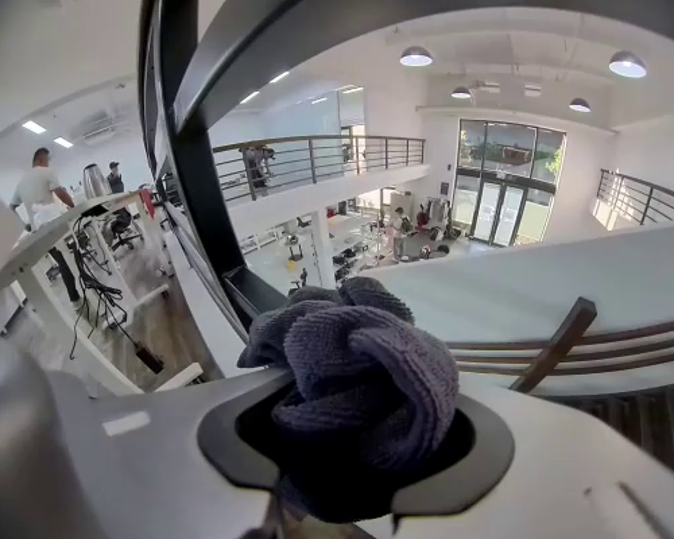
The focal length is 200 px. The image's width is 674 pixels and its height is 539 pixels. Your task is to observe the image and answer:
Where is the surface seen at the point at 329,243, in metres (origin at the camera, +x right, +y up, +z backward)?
(-0.149, 0.517, -3.992)

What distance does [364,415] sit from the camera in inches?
4.21

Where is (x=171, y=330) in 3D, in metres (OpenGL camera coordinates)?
(-0.849, -0.308, -0.883)

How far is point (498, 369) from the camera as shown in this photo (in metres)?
1.420

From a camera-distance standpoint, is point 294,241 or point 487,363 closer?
point 487,363

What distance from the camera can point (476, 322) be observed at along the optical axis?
4.660 ft

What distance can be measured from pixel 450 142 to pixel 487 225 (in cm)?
295.8

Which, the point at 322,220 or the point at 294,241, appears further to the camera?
the point at 294,241

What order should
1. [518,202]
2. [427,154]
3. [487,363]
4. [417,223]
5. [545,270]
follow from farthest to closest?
[417,223] > [427,154] > [518,202] > [487,363] > [545,270]

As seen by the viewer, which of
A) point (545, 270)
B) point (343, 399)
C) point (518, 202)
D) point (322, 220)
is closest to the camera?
point (343, 399)

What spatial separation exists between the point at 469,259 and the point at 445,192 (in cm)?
592.6

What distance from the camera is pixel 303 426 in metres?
0.108

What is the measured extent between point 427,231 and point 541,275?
20.973ft

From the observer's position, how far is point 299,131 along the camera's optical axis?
17.120 feet

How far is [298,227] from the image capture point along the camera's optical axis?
747.8cm

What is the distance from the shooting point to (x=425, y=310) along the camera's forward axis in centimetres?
174.4

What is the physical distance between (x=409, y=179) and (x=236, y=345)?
5863 millimetres

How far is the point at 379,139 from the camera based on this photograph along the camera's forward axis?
4.373 m

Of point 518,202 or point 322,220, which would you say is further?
point 518,202

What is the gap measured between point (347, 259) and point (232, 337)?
4.089 meters

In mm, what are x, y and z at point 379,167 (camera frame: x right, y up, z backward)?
(1036, 2581, -4764)

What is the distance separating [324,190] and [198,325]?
3110mm

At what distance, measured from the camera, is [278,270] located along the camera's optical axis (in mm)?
6263
